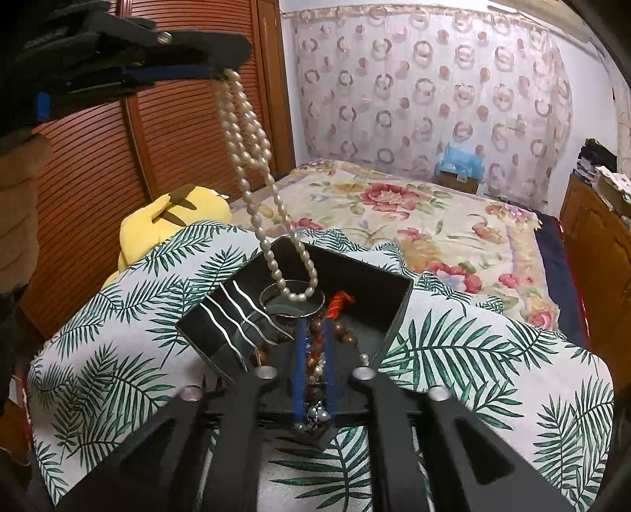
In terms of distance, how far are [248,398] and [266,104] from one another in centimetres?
133.5

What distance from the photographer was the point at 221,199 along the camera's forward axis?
2.243 ft

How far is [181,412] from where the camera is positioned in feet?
0.177

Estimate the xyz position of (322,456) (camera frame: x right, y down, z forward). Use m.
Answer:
(0.005, 0.128, 0.125)

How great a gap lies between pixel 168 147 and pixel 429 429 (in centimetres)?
100.4

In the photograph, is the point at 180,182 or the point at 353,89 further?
the point at 353,89

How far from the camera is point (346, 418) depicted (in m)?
0.064

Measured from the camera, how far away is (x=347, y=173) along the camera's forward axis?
121.8 centimetres

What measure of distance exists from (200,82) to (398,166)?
5.203 feet

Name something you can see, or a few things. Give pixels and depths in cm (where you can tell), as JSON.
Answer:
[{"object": "floral bed", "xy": [414, 212], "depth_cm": 91.5}, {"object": "yellow plush toy", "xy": [170, 220], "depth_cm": 59.0}, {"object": "wooden wardrobe", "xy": [118, 157], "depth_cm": 57.5}, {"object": "black jewelry box", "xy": [398, 310]}, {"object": "palm-leaf cloth", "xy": [492, 354], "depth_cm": 15.8}, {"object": "pearl necklace", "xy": [252, 169]}]

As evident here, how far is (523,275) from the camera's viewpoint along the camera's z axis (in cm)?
57.3

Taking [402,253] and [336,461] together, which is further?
[402,253]

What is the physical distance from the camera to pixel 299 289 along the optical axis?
232 millimetres

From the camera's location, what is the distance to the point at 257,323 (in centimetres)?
21.3

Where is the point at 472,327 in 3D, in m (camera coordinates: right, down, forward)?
(0.143, 0.056, 0.182)

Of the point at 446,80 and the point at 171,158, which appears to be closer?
the point at 171,158

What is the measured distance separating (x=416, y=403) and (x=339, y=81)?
2152 mm

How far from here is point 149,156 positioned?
655 millimetres
